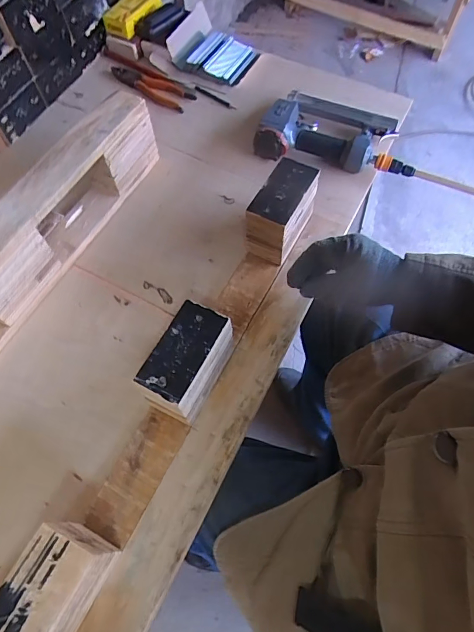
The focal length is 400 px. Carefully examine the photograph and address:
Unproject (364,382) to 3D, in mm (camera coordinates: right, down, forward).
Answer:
(182, 95, 566)

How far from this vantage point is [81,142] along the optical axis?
0.575m

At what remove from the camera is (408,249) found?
125.1 cm

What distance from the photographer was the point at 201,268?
0.626 m

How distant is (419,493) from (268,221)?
1.237 feet

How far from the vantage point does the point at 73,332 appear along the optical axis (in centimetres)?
57.5

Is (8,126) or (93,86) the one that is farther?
(93,86)

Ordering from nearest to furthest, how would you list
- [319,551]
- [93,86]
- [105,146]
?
[319,551] → [105,146] → [93,86]

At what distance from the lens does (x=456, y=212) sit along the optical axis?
4.432 feet

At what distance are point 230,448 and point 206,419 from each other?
0.047 metres

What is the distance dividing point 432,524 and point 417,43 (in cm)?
194.6

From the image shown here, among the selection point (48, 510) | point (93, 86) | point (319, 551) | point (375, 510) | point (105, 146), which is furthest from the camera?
point (93, 86)

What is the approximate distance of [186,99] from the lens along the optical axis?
0.763 metres

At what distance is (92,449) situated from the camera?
1.626 ft

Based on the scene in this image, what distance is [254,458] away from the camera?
22.64 inches

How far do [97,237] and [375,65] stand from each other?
1.539 meters

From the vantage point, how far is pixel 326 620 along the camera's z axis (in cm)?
37.4

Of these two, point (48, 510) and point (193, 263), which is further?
point (193, 263)

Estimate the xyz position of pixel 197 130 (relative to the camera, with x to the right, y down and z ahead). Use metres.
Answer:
(-0.073, -0.343, 0.753)

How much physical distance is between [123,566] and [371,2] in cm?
218.7

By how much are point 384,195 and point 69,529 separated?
129.5 centimetres

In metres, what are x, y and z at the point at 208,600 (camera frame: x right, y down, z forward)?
(-0.066, 0.653, 0.910)

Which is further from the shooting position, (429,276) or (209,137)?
(209,137)
